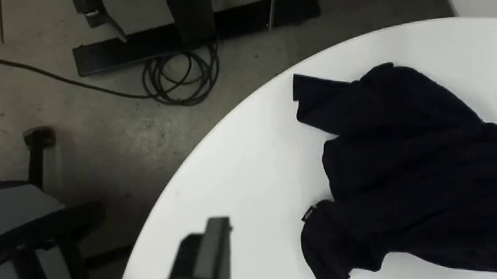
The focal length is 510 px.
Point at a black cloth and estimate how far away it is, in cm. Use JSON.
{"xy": [435, 186], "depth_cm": 52.7}
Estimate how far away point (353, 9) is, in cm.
143.0
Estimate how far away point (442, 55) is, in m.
0.608
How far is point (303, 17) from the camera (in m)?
1.405
